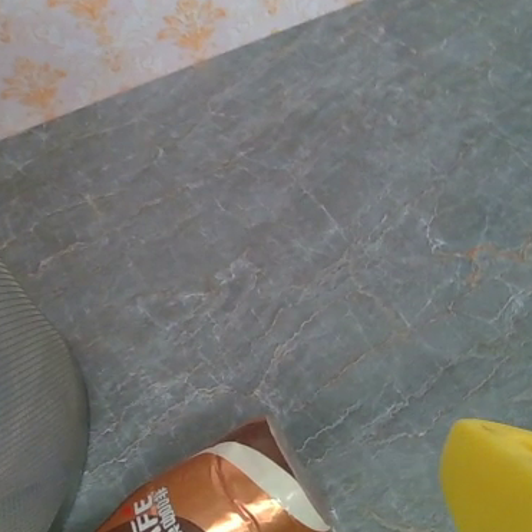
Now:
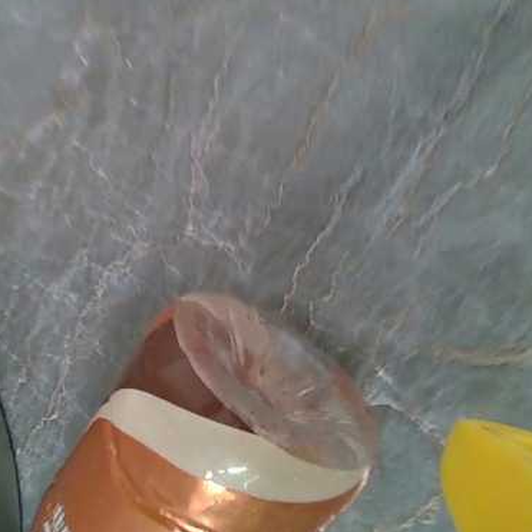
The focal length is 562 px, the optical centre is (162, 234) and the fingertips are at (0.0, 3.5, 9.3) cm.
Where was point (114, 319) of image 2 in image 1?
[189, 419]
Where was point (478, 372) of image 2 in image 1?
[383, 530]
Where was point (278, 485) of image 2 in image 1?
[300, 512]
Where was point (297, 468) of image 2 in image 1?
[309, 508]
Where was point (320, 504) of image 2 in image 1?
out of view
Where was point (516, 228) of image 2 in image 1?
[424, 466]
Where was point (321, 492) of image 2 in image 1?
[314, 527]
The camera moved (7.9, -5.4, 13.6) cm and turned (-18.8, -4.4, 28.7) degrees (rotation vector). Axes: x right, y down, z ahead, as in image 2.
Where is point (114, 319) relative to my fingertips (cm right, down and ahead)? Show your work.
Same point in image 1: (189, 419)
Lens distortion: small
Without the rotation = (189, 419) rotated by (18.8, 4.4, -28.7) degrees = (267, 192)
Parallax in x = 267 - 114 = 153 px
Pixels from centre = 267 - 162 = 105 px
Depth = (focal length * move right - pixels from centre * move ahead) / parallax = (562 * 7.9 - 105 * 13.6) / 153 = (4439.8 - 1428) / 153 = 3011.8 / 153 = 19.7 cm
Right of the camera = (x - centre x) * depth / focal length = (114 - 162) * 19.7 / 562 = -1.7 cm
Down from the camera = (y - centre y) * depth / focal length = (319 - 234) * 19.7 / 562 = 3.0 cm
Offset = (right, down, depth) - fingertips = (-1.7, 3.0, 19.7) - (0.0, 3.5, 9.3) = (-1.7, -0.5, 10.4) cm
Would closing now pinch that exact spot? no
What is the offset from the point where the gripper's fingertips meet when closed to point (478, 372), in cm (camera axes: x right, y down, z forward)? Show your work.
Same point in image 1: (383, 530)
Lens distortion: small
Without the rotation = (383, 530) rotated by (18.8, 4.4, -28.7) degrees = (482, 195)
Parallax in y = 195 - 372 = -177 px
Pixels from centre = 195 - 234 = -39 px
Depth = (focal length * move down - pixels from centre * move ahead) / parallax = (562 * (-5.4) - (-39) * 13.6) / (-177) = (-3034.8 - (-530.4)) / (-177) = -2504.4 / (-177) = 14.1 cm
Right of the camera = (x - centre x) * depth / focal length = (478 - 162) * 14.1 / 562 = 7.9 cm
Down from the camera = (y - centre y) * depth / focal length = (372 - 234) * 14.1 / 562 = 3.5 cm
Offset = (right, down, depth) - fingertips = (7.9, 3.5, 14.1) - (0.0, 3.5, 9.3) = (7.9, 0.0, 4.8) cm
Would closing now pinch that exact spot? no
